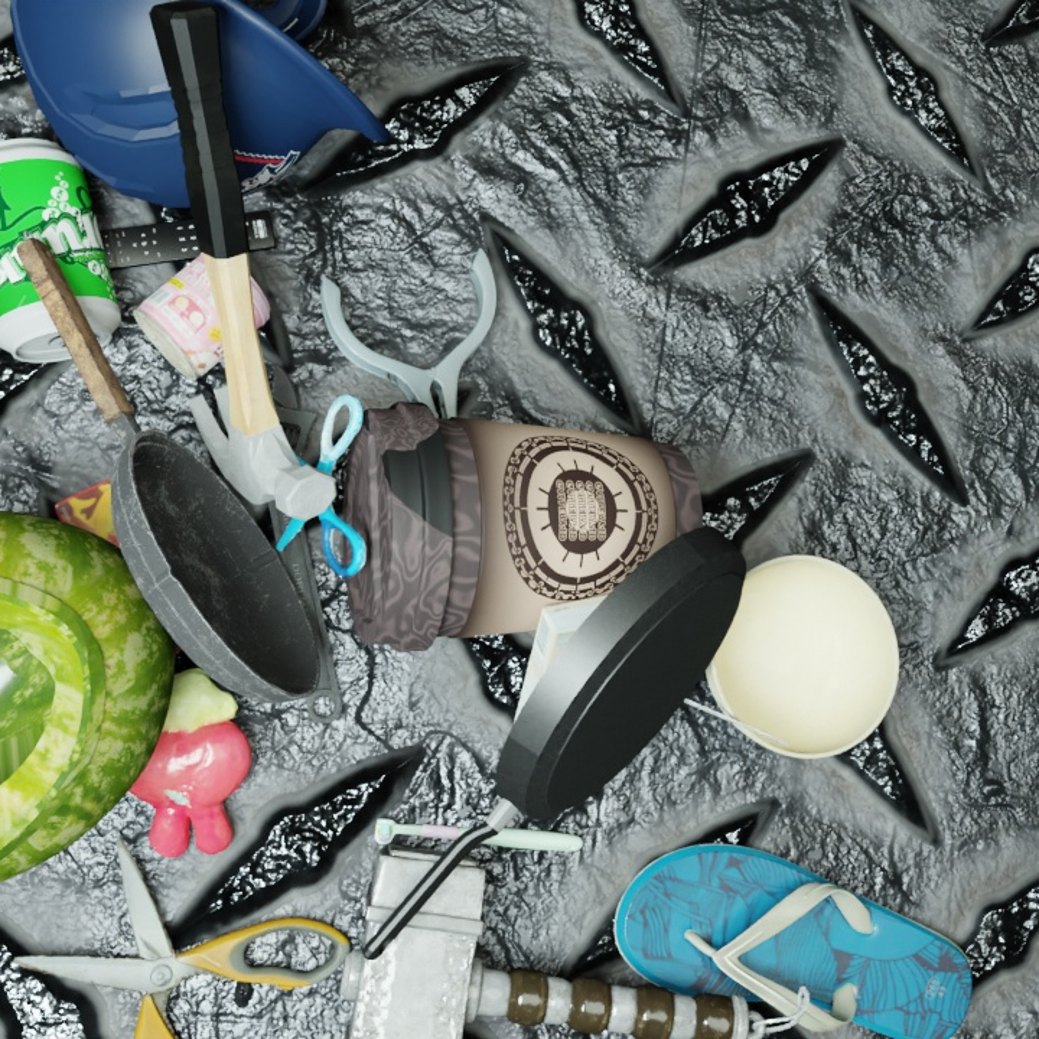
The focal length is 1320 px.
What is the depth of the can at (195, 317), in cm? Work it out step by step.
Edges: (160, 353), (250, 278)
Physical size ≈ 8.5 cm
Size in pixels = √((250 − 160)² + (353 − 278)²) = 117 px
Distance from the camera = focal length × physical size ÷ size in pixels = 1320 × 8.5 ÷ 117 = 95.9 cm
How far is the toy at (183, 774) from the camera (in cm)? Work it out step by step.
Edges: (229, 692), (164, 856)
Physical size ≈ 12.3 cm
Size in pixels = √((229 − 164)² + (856 − 692)²) = 176 px
Distance from the camera = focal length × physical size ÷ size in pixels = 1320 × 12.3 ÷ 176 = 92.3 cm
